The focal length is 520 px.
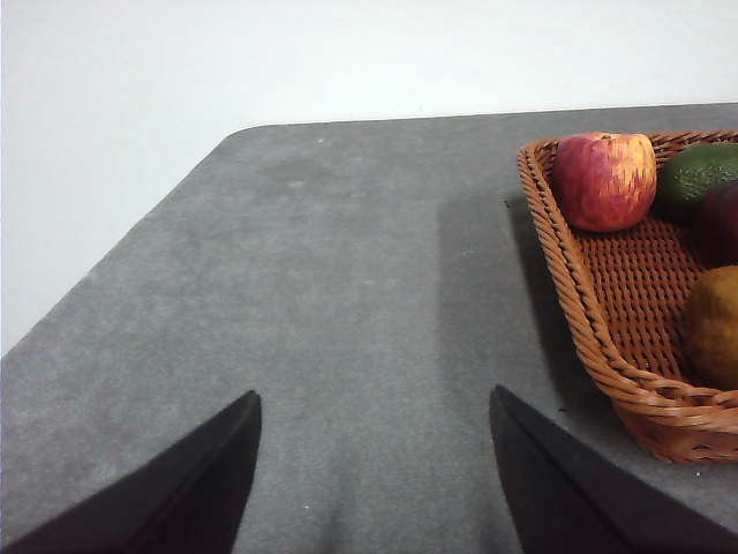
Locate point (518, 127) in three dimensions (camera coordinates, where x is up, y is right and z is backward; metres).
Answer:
(0.185, 0.173, -0.647)

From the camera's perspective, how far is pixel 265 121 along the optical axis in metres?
0.72

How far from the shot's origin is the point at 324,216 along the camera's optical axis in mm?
476

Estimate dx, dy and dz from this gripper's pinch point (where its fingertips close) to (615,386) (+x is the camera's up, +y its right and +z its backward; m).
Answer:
(-0.012, 0.089, -0.077)

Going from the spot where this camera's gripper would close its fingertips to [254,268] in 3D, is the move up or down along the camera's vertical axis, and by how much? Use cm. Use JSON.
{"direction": "up", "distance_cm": 3.7}

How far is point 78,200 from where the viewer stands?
0.80m

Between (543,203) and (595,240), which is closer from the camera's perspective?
(543,203)

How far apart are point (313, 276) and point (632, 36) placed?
1.737 ft

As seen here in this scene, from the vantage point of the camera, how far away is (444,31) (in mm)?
651

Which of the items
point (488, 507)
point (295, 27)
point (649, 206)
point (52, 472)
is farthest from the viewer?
point (295, 27)

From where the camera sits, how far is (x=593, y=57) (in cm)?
65.9

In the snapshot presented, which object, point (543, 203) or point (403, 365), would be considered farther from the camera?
point (543, 203)

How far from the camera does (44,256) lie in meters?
0.84

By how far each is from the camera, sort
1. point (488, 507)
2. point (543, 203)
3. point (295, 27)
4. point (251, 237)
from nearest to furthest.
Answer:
point (488, 507) < point (543, 203) < point (251, 237) < point (295, 27)

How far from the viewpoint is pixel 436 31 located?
65.1cm

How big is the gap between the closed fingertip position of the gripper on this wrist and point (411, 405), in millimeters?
159

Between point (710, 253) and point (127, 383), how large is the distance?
0.37 metres

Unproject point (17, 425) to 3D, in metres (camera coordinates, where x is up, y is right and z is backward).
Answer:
(-0.080, -0.195, -0.285)

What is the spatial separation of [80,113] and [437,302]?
638mm

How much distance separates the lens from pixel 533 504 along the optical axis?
0.10 m

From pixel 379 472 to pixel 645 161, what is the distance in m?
0.27

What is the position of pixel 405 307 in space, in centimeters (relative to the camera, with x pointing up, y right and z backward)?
(-2.0, 1.8, -35.0)

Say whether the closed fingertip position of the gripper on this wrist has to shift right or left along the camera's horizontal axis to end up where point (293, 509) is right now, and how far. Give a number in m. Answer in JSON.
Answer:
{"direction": "left", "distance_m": 0.038}

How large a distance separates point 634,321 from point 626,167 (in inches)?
4.33

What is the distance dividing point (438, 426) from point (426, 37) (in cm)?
54.2

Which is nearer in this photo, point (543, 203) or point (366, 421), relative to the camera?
point (366, 421)

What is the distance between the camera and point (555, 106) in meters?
0.69
